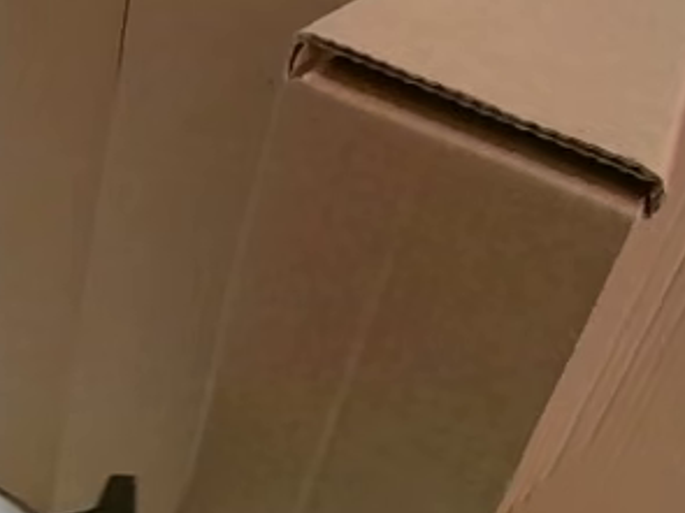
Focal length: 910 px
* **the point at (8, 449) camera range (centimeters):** 31
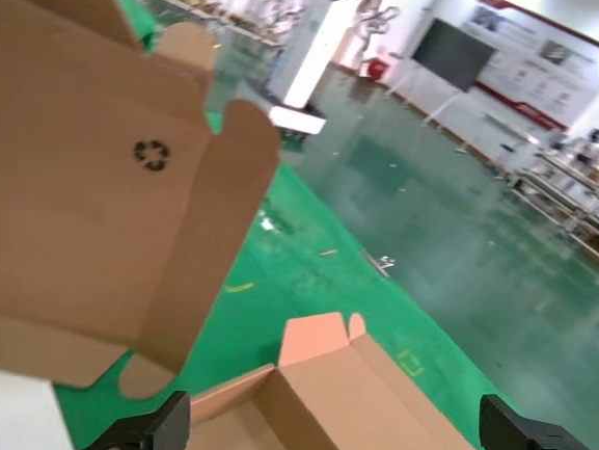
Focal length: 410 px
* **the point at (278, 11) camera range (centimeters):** 514
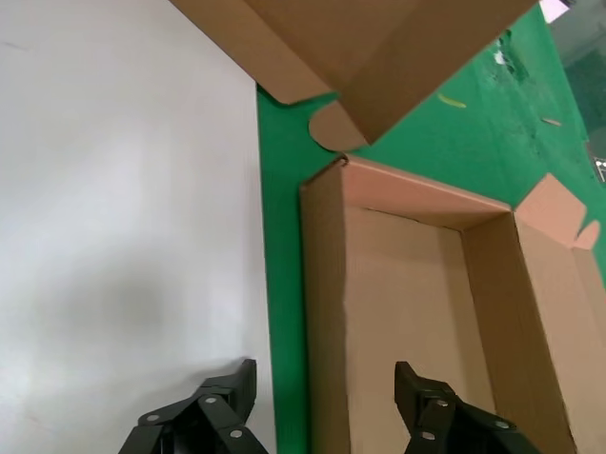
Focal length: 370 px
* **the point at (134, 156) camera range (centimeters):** 21
